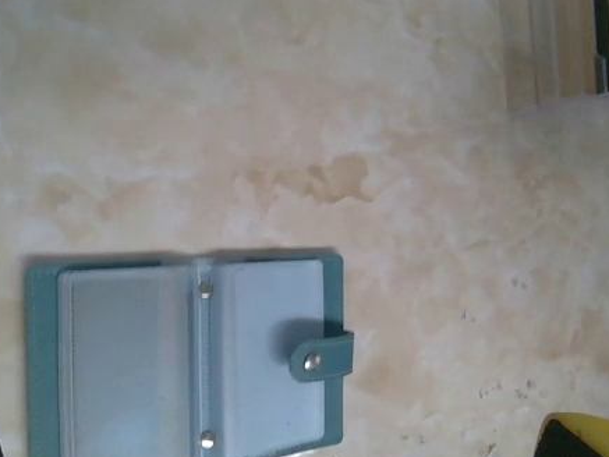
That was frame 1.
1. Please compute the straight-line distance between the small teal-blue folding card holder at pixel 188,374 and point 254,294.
~0.048 metres
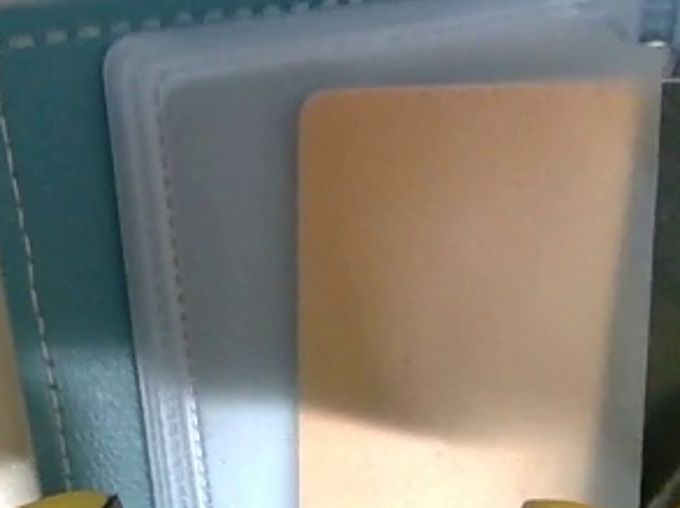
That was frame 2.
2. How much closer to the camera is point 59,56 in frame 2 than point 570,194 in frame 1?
0.328 metres
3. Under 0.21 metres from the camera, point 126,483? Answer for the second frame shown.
Yes
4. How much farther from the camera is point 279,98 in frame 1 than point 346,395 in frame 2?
0.182 metres
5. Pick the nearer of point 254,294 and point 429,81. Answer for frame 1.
Point 254,294
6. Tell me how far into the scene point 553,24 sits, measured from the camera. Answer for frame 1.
~0.376 metres
